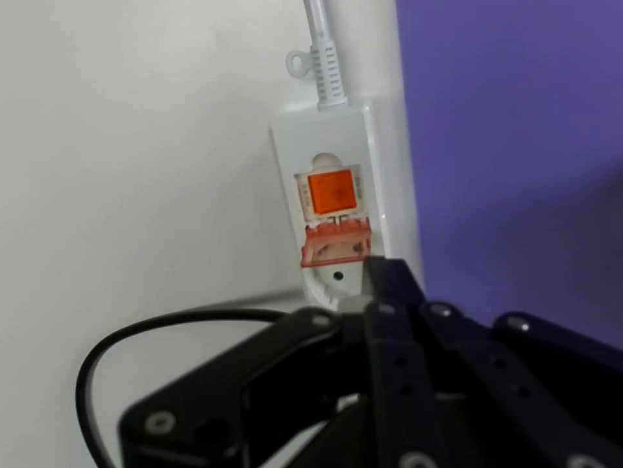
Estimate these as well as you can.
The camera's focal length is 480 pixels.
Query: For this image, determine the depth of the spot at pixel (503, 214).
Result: Looks like 263 millimeters.
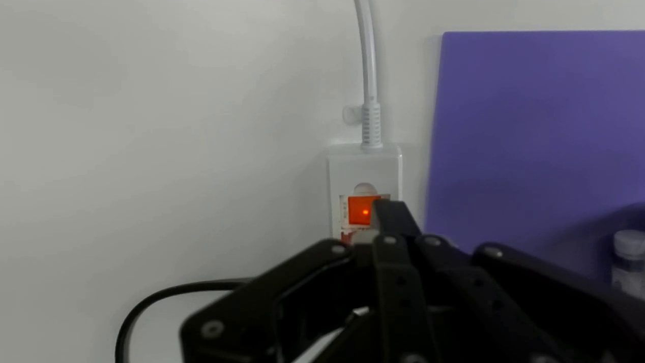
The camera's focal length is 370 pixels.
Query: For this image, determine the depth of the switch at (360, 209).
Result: Looks like 254 millimeters.
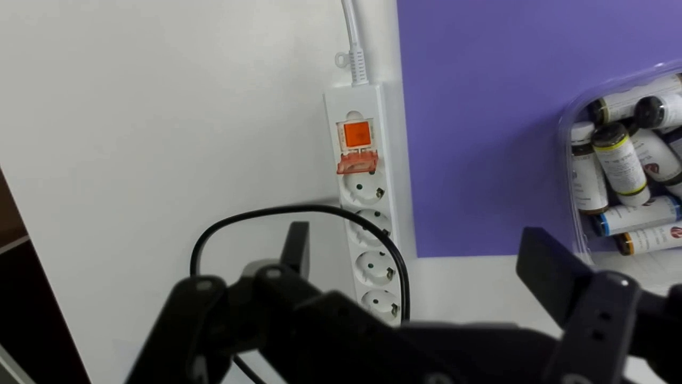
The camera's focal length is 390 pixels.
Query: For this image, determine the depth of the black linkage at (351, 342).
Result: Looks like 82 millimeters.
